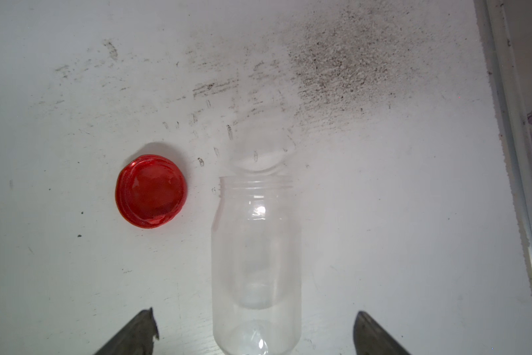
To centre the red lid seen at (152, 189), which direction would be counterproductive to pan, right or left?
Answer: right
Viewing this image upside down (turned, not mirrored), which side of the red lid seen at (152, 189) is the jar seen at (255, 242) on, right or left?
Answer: left
